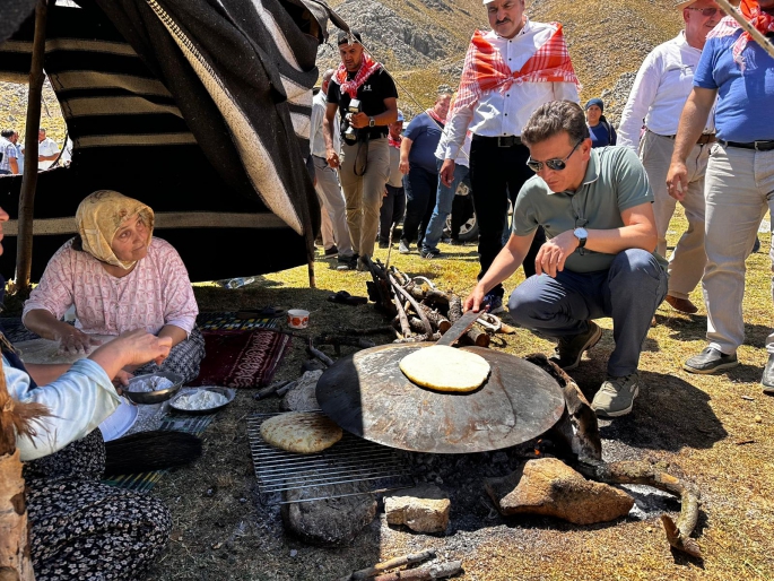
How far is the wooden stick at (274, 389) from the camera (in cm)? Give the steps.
Endpoints: (254, 398), (292, 380)
True span ≈ 24.7 cm
Span in pixels = √((292 − 254)² + (398 − 380)²) = 42 px
Focal length ≈ 560 px
Depth = focal length × true span / span in pixels = 560 × 24.7 / 42 = 329.3 cm
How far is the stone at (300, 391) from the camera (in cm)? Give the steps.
Endpoints: (306, 371), (306, 411)
True span ≈ 21.8 cm
Span in pixels = 411 − 371 = 40 px
Depth = focal length × true span / span in pixels = 560 × 21.8 / 40 = 305.2 cm
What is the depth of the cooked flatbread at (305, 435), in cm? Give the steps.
Endpoints: (259, 432), (342, 431)
True span ≈ 37.9 cm
Span in pixels = √((342 − 259)² + (432 − 431)²) = 83 px
Depth = focal length × true span / span in pixels = 560 × 37.9 / 83 = 255.7 cm
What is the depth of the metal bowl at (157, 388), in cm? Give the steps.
Endpoints: (122, 393), (182, 382)
True span ≈ 29.8 cm
Span in pixels = √((182 − 122)² + (393 − 382)²) = 61 px
Depth = focal length × true span / span in pixels = 560 × 29.8 / 61 = 273.6 cm
